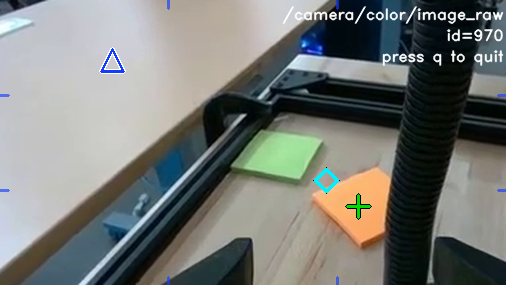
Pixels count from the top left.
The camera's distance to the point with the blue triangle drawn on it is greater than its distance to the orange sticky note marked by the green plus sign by 0.439m.
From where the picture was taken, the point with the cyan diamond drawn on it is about 0.412m away.
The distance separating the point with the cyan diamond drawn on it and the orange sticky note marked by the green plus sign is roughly 0.051m.
